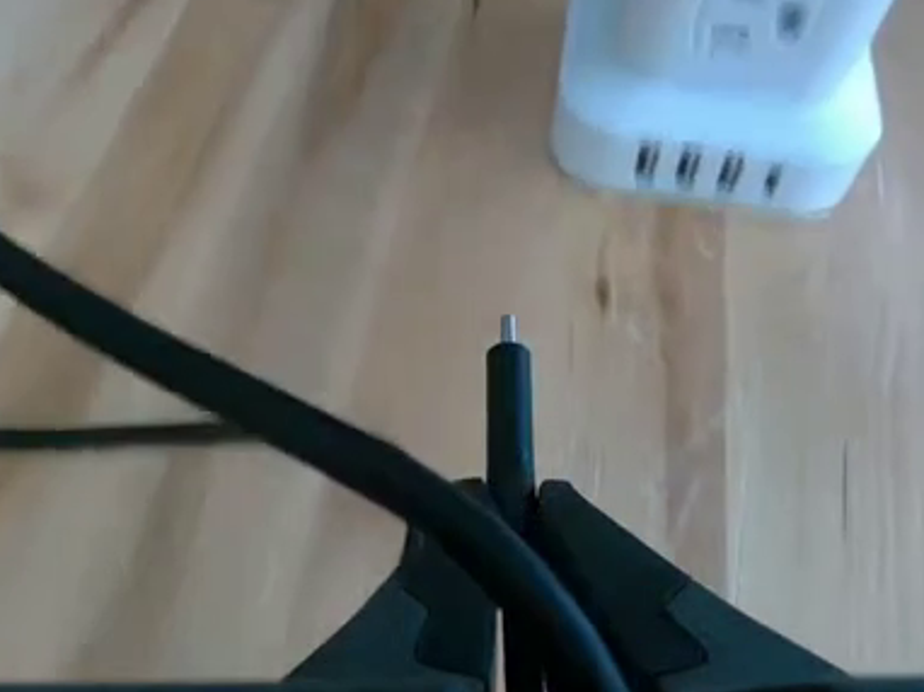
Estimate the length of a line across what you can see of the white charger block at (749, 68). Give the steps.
Actual size ~ 8.2 cm
Endpoints: (563, 46), (873, 84)
Size in the image = sqrt((873 - 563)**2 + (84 - 46)**2) = 312 px
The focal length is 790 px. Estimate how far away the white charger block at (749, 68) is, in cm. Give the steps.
Distance from the camera = focal length * actual size / size in the image = 790 * 8.2 / 312 = 20.8 cm
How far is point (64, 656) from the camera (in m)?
0.154
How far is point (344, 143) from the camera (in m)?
0.225
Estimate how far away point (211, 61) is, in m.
0.243
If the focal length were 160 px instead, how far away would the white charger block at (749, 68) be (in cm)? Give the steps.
Distance from the camera = focal length * actual size / size in the image = 160 * 8.2 / 312 = 4.2 cm
